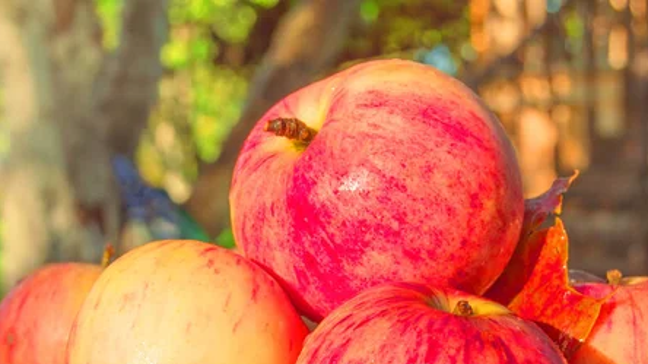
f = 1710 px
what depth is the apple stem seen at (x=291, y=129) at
47.2 centimeters.
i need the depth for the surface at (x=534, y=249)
47.8 centimeters.
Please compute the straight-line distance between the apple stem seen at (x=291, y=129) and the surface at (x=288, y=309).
5.0 centimeters.
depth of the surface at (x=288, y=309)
47.1 centimeters.
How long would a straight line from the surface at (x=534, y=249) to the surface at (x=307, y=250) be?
6.5 centimeters.
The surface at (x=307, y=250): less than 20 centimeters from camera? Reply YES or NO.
NO.
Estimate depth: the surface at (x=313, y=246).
46.6 centimeters.
